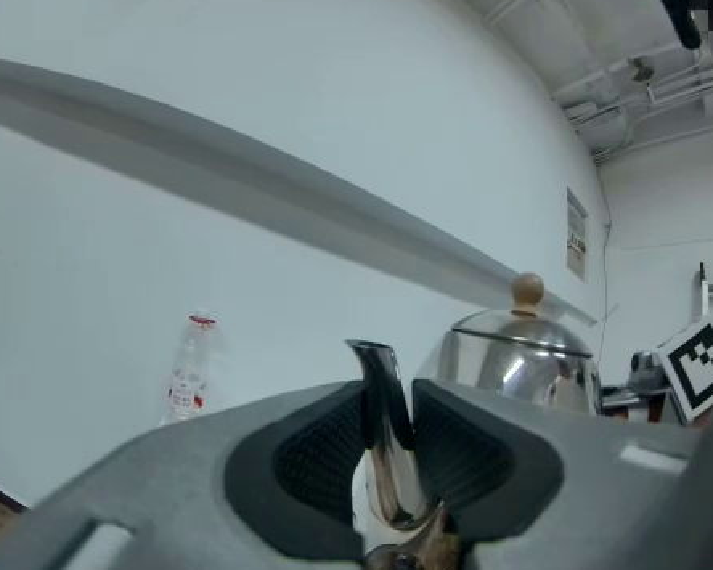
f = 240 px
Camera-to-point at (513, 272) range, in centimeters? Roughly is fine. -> 74
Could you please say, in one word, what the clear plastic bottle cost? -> Unknown
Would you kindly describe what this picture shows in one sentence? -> A gripper with dark textured pads is at the spout of a shiny metal kettle with a wooden knob on its lid, with a clear plastic bottle and a pale wall in view.
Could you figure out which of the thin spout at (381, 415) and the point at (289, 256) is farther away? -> point at (289, 256)
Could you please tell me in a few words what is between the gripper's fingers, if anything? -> A shiny metal spout
